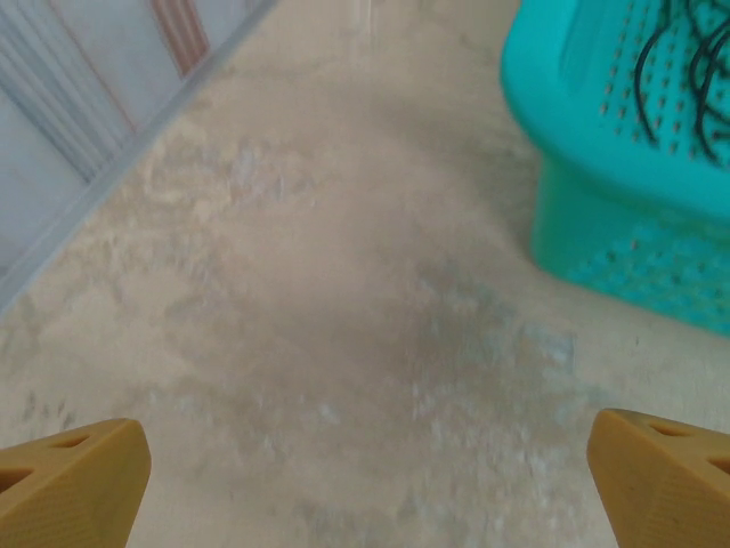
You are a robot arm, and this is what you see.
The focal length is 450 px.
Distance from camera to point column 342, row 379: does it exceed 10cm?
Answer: yes
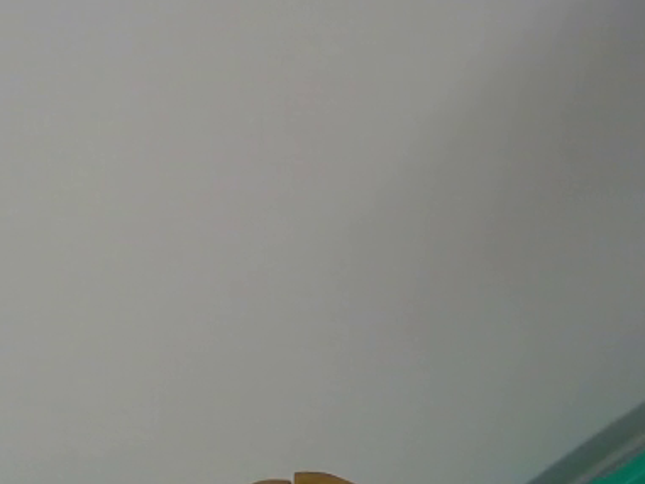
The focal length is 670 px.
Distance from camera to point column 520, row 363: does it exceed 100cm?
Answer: no
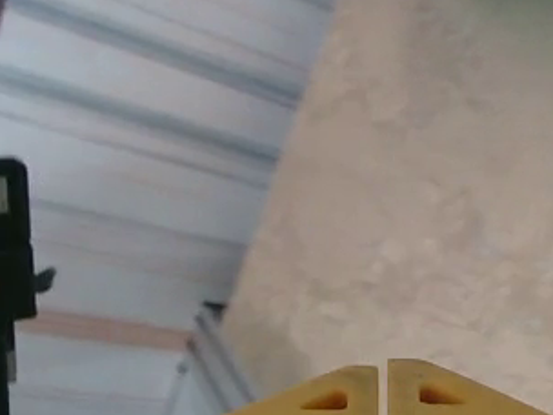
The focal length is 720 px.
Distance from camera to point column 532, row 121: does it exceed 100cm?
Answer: no
